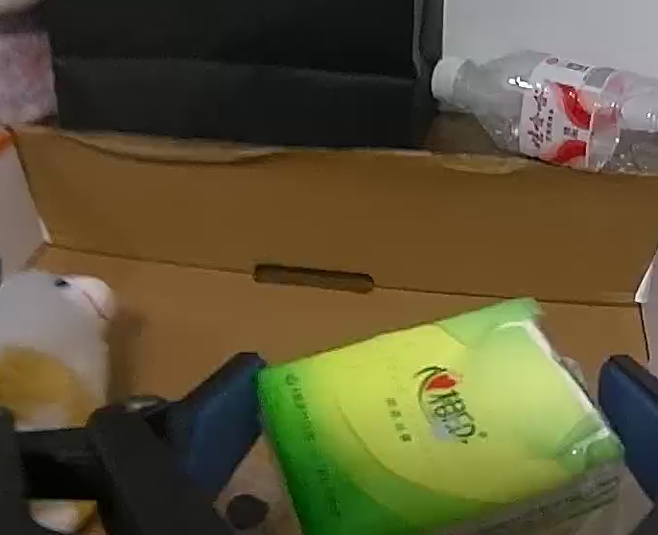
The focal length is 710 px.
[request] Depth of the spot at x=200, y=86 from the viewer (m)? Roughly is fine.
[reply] The camera is 0.43 metres from the spot at x=200, y=86.
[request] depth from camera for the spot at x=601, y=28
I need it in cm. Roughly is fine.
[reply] It's roughly 45 centimetres from the lens.
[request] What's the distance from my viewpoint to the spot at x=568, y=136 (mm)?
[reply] Its depth is about 400 millimetres.
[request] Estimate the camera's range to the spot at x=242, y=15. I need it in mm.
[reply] It's roughly 403 millimetres from the lens.
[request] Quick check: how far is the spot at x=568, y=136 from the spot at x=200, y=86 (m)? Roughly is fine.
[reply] The distance is about 0.23 metres.
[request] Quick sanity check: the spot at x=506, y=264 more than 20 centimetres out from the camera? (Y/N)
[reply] Y.
